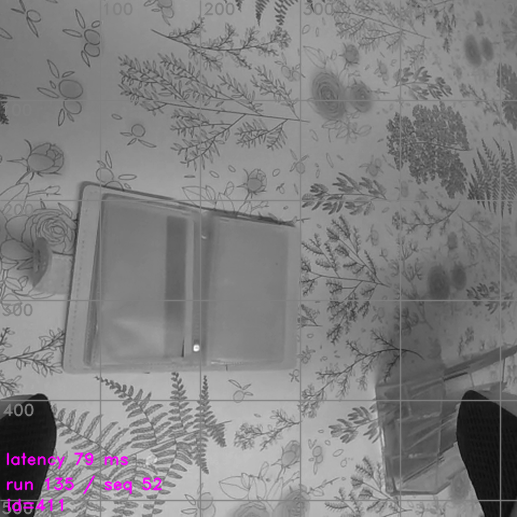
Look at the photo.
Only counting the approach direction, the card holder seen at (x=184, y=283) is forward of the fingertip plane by 16cm.
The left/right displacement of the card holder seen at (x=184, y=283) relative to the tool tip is 4cm to the left.
